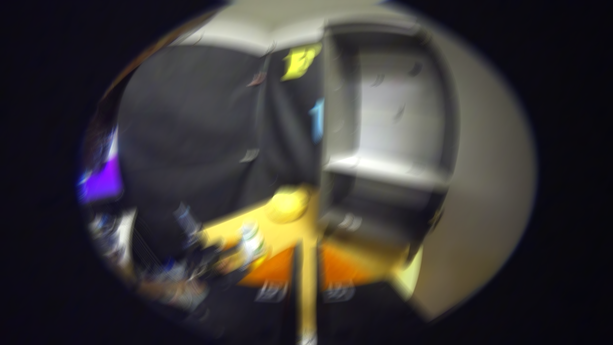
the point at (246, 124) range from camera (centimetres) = 90.9
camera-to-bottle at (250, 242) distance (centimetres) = 29.6
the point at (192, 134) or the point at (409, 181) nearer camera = point at (409, 181)
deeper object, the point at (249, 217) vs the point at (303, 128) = point at (303, 128)
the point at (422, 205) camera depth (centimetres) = 48.5
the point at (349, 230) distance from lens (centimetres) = 43.0
